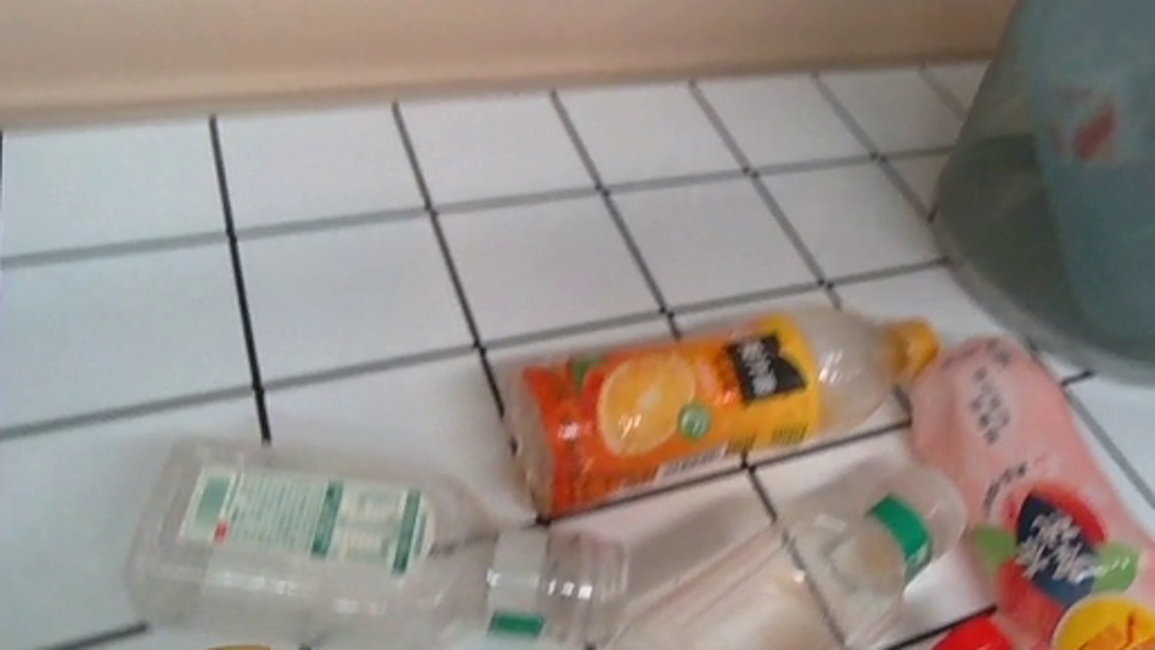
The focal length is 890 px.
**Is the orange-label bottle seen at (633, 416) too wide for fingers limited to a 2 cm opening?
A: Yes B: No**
A

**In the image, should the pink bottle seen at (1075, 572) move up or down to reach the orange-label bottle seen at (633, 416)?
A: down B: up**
B

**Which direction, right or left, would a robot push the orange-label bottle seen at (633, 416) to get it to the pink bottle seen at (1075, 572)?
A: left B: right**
B

